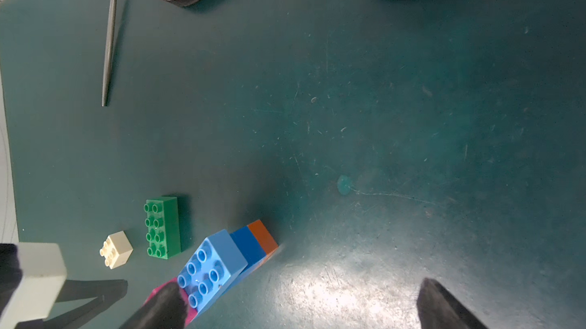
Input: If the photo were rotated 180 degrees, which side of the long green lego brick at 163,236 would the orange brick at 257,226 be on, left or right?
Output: left
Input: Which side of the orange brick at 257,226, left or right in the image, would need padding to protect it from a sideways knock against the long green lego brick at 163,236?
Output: left
